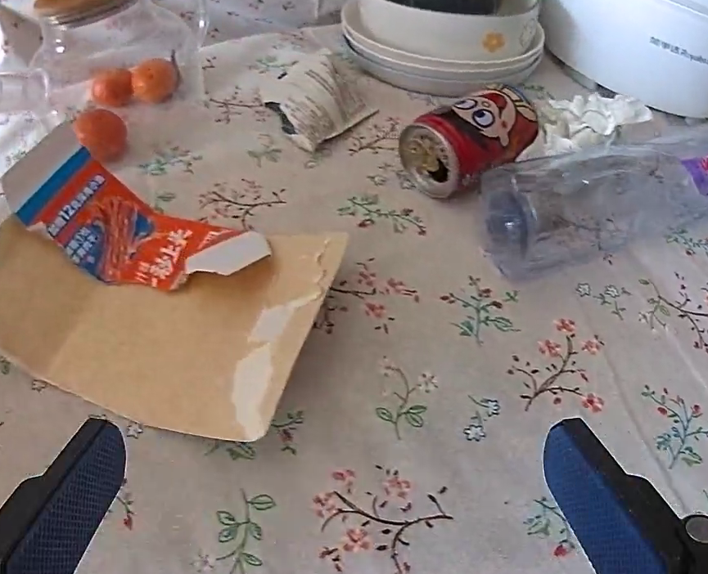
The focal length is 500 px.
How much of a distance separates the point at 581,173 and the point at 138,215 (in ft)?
0.817

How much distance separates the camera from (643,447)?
7.90 inches

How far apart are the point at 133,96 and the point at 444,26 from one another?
0.816 feet

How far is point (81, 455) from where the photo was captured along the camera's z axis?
8.4cm

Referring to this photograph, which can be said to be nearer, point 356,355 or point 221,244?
point 356,355

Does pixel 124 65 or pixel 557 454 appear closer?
pixel 557 454

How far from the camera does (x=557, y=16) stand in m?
0.381

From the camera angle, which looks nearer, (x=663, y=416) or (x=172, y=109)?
(x=663, y=416)

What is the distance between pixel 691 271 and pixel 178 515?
315mm

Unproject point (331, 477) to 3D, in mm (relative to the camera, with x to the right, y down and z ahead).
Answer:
(-9, 78, 196)

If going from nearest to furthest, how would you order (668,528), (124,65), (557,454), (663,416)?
1. (668,528)
2. (557,454)
3. (663,416)
4. (124,65)

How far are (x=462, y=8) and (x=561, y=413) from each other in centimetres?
28.7

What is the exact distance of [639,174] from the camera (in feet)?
0.784

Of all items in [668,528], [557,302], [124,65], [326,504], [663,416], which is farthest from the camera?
[124,65]

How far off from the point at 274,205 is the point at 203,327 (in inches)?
3.59

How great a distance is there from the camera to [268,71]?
0.390 m

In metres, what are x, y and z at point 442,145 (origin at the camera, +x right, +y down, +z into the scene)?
(0.050, -0.079, 0.273)

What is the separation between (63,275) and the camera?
237mm

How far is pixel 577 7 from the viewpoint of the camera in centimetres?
35.4

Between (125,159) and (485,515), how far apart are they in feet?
1.034

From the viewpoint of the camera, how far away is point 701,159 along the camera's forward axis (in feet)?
0.810

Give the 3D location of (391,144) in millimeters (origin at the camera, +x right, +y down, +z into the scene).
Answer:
(26, -98, 335)

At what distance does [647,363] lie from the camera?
0.230 m
